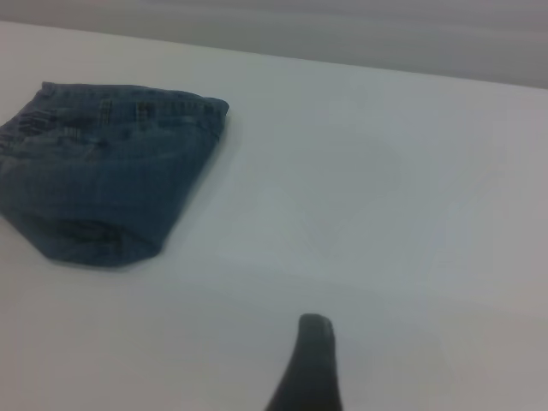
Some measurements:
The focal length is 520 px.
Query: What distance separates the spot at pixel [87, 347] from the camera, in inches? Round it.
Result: around 17 in
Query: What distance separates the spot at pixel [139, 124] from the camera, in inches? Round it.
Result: around 23 in
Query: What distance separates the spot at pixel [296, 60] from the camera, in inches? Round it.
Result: around 29 in
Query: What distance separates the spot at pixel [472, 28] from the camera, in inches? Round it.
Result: around 30 in
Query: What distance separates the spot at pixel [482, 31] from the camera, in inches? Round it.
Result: around 30 in
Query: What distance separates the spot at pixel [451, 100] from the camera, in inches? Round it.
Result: around 26 in
